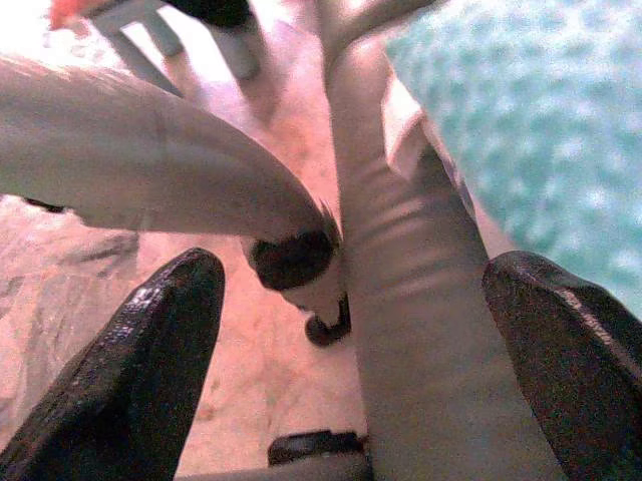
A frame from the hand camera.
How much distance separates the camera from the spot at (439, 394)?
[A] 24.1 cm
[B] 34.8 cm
A
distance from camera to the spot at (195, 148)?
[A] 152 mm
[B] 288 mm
B
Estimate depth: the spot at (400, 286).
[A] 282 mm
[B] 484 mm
A
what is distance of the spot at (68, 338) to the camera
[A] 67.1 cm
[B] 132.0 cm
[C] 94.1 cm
C
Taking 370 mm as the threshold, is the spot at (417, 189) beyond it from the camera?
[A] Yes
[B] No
B
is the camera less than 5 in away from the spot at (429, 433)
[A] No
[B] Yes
A
